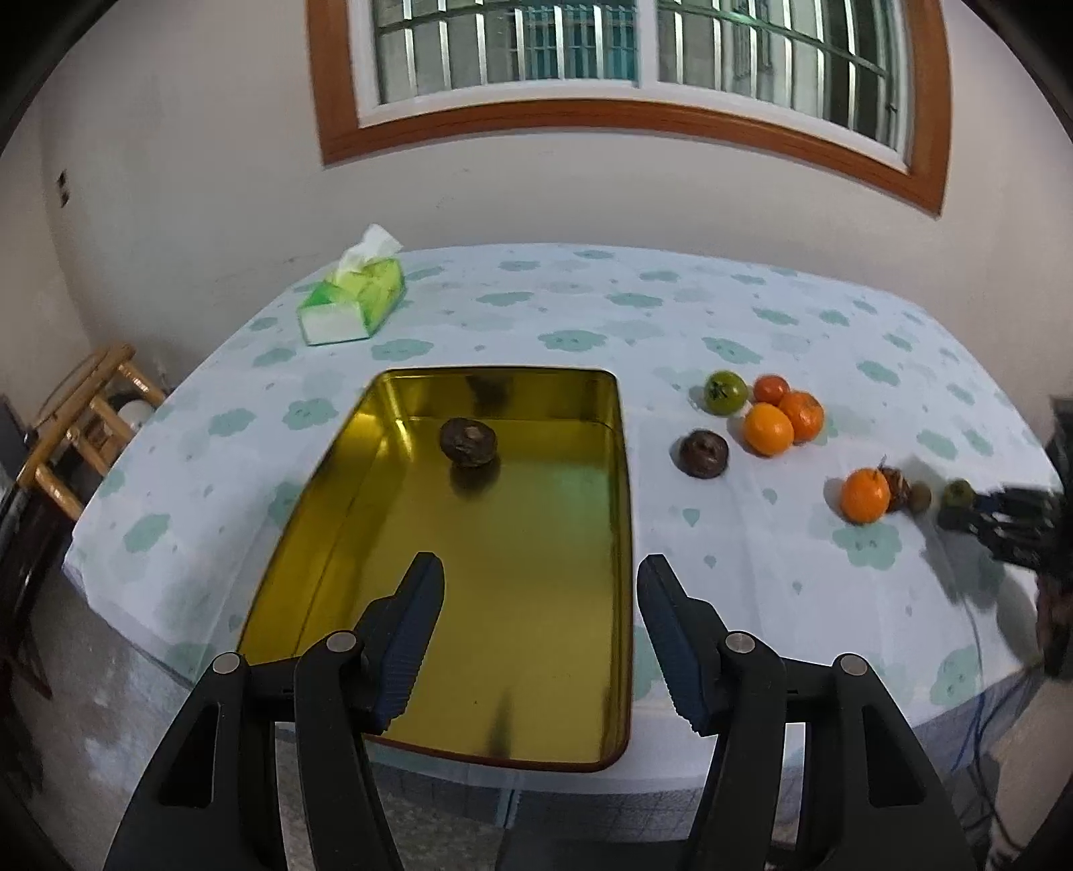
In the camera image, which way should you not move to go from the green tissue pack toward the dark round fruit at [705, 451], right or left?
=> left
In the camera's image, would moving the dark brown fruit at [467, 443] straight to the right head it toward the orange fruit at [769, 431]?
=> yes
Someone sees this photo reflected in a mirror. Which half, left or right, should they look at to find the green tissue pack?
=> right
Using only one horizontal arrow key, which one, left or right, walks a crosshair from the orange fruit at [769, 431] onto the dark brown fruit at [467, 443]?
=> left
If the camera may only move in a straight line, which of the dark brown fruit at [467, 443] or the green tissue pack is the longer trip to bump?
=> the green tissue pack
To tow the dark round fruit at [705, 451] further from the centre of the photo, which side of it should the rope be tied to, right or left?
=> right
